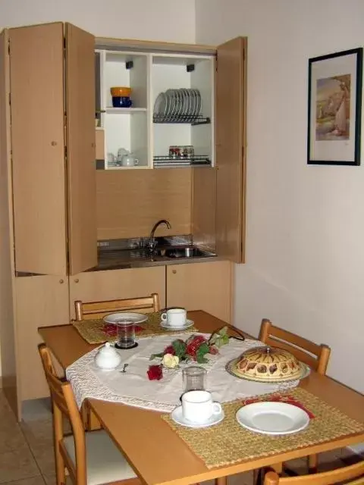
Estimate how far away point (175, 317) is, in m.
2.721
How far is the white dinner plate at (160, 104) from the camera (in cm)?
411.1
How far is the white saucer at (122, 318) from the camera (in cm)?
282.6
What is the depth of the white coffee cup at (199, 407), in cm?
178.9
